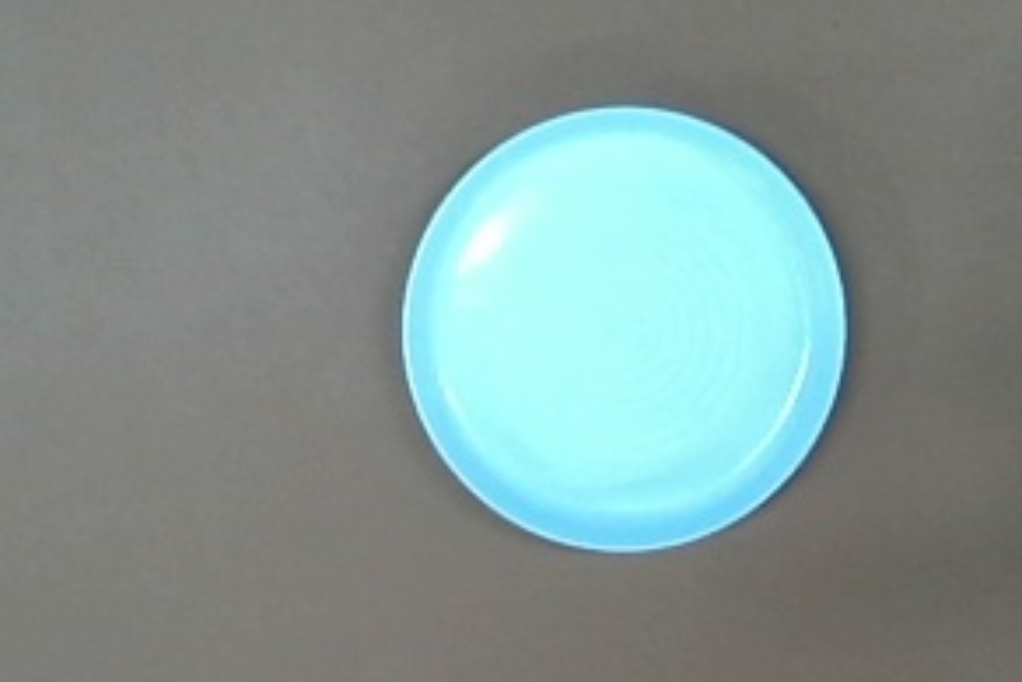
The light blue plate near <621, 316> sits 580 millimetres from the camera.
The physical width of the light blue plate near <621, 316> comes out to 187 millimetres.
